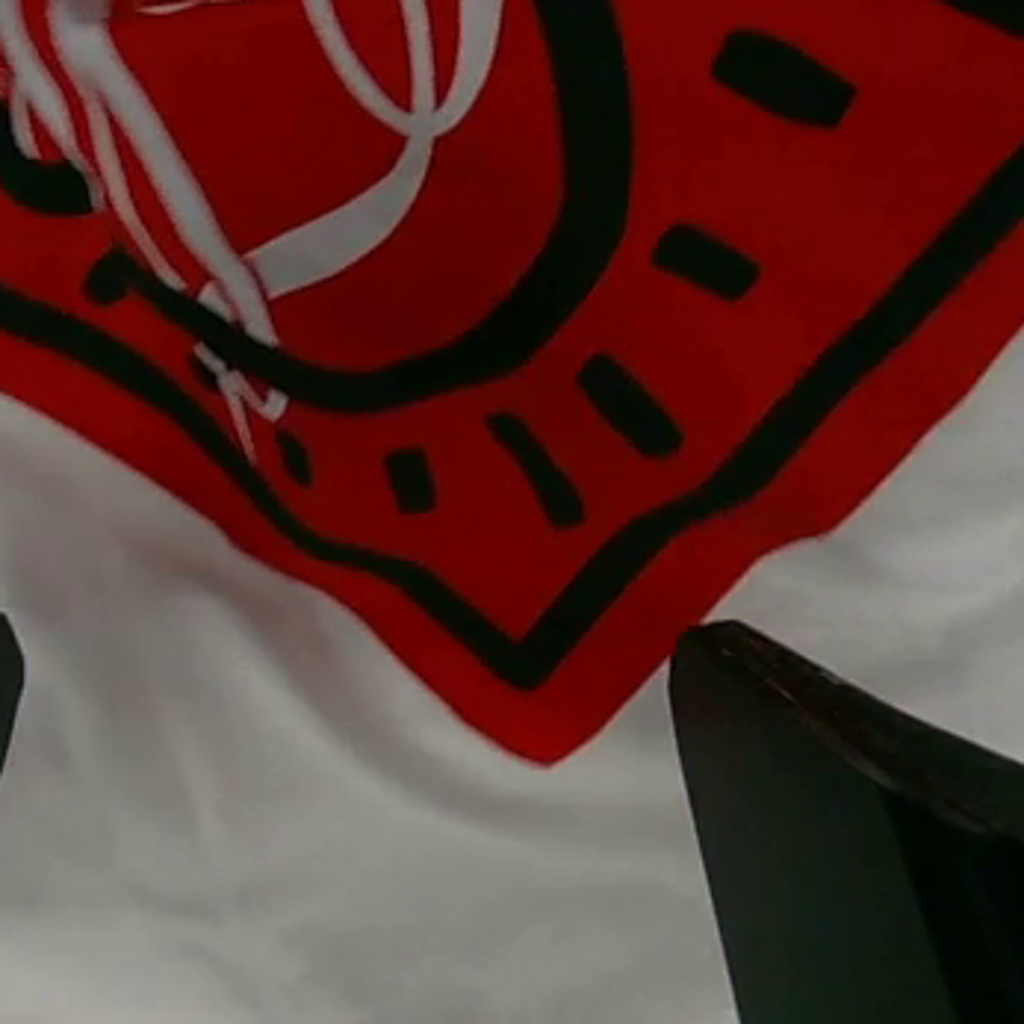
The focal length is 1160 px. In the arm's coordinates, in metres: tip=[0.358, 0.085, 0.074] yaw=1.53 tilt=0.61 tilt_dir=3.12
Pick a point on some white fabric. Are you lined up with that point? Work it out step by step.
White fabric: pixel (296, 945)
Going straight down, the gripper lands at: (356, 512)
Offset right in the picture ~ -0.013 m
Offset up in the picture ~ -0.094 m
Picture right, in the arm's axes = (cos(yaw), sin(yaw)) = (cos(1.53), sin(1.53)) = (0.041, 0.999)
Picture up, in the arm's axes = (-sin(yaw), cos(yaw)) = (-0.999, 0.041)
Move = offset right * picture right + offset up * picture up = -0.013 * (0.041, 0.999) + (-0.094) * (-0.999, 0.041) = (0.093, -0.017) m
New position = tip + move = (0.358, 0.085) + (0.093, -0.017) = (0.451, 0.068) m
Length of the move = sqrt(0.093**2 + (-0.017)**2) = 0.095 m
Lined up (within 0.02 m)? 0.095 >= 0.02, so no
